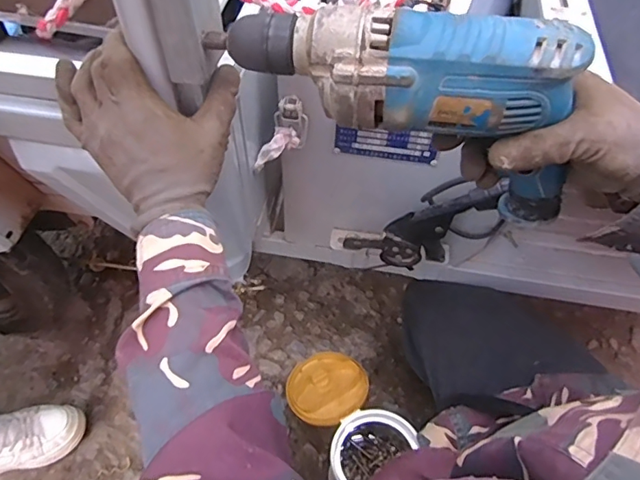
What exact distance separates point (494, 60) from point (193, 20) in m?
0.198

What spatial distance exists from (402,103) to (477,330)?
45.6 centimetres

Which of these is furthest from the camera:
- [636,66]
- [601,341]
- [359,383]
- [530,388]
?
[601,341]

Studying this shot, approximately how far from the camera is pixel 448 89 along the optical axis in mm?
317

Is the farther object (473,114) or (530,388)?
(530,388)

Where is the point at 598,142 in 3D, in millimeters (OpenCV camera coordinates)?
(175, -62, 320)

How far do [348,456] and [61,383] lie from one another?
0.520m

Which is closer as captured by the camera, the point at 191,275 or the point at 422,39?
the point at 422,39

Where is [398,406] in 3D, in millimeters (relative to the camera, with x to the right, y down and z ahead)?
(137, 292, 874)

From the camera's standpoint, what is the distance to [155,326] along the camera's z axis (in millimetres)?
356

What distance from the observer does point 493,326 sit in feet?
2.255

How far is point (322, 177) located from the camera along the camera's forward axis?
68.0cm

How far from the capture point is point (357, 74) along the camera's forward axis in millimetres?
317

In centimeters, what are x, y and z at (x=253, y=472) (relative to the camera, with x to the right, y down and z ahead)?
(-4.0, 13.8, 29.3)

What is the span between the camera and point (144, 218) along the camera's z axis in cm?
38.7

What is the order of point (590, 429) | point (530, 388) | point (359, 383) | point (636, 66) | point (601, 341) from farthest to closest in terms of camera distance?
1. point (601, 341)
2. point (359, 383)
3. point (530, 388)
4. point (636, 66)
5. point (590, 429)

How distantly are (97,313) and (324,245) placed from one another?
508 mm

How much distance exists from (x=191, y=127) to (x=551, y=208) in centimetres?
29.8

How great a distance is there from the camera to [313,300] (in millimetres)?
994

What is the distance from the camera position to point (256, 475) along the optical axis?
29.2 cm

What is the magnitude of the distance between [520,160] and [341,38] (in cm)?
14.2

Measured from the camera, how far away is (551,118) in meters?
0.330

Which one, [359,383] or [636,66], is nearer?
[636,66]
